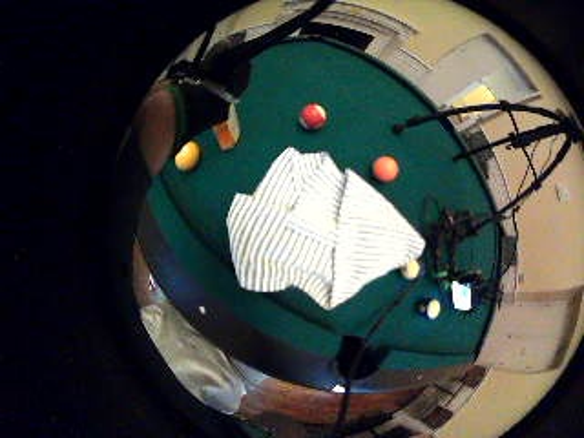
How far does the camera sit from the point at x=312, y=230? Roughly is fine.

Looks like 218mm.

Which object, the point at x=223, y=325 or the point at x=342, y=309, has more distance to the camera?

It's the point at x=342, y=309.

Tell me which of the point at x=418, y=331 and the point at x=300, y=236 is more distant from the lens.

I think the point at x=418, y=331.

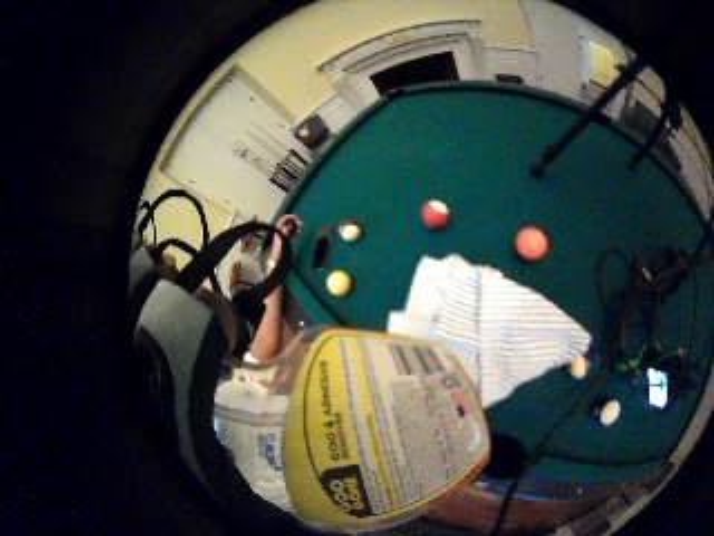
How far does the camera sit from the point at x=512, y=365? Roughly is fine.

Looks like 217mm.

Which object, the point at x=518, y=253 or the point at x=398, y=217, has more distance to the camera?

It's the point at x=398, y=217.

